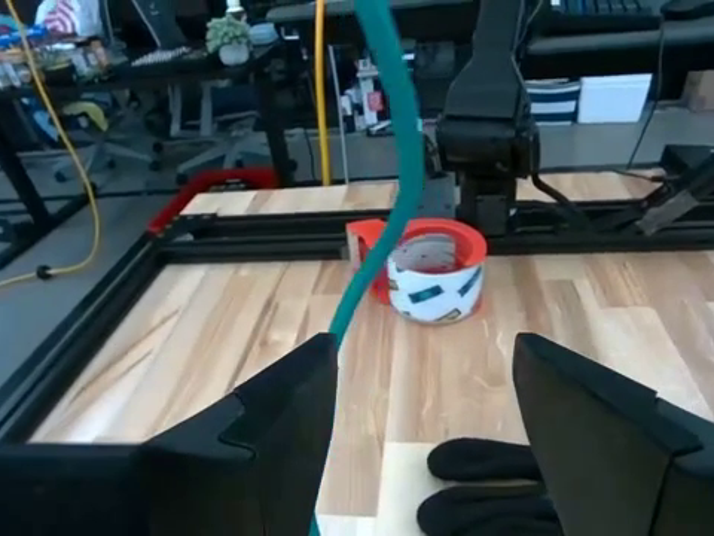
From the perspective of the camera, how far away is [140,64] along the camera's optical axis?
1.706 m

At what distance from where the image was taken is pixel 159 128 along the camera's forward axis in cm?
316.3

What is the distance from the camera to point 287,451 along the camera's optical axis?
0.070 meters

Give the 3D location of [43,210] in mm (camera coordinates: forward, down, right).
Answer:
(2615, -306, -1677)

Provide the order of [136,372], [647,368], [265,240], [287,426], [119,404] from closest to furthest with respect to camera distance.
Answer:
[287,426]
[647,368]
[119,404]
[136,372]
[265,240]

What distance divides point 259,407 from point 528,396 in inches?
2.08

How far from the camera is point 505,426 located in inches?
12.80

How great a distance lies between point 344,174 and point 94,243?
132.3 centimetres

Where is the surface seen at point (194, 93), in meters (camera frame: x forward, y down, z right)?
(2.609, -0.937, -0.871)

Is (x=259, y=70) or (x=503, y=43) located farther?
(x=259, y=70)

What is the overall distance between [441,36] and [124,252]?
198.3cm

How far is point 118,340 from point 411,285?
10.99 inches

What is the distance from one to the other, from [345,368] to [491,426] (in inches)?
4.80

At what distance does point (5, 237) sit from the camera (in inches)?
101.11

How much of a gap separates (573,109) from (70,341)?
3017mm

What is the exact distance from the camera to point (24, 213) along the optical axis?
2713 millimetres

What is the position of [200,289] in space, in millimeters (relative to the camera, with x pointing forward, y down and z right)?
(509, 23, -164)

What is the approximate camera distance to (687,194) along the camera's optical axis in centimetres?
42.6

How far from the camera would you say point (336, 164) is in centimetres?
279.4

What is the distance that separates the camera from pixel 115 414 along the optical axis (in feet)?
1.245

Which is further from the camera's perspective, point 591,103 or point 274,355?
point 591,103

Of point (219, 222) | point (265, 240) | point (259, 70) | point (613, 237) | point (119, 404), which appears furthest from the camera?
point (259, 70)
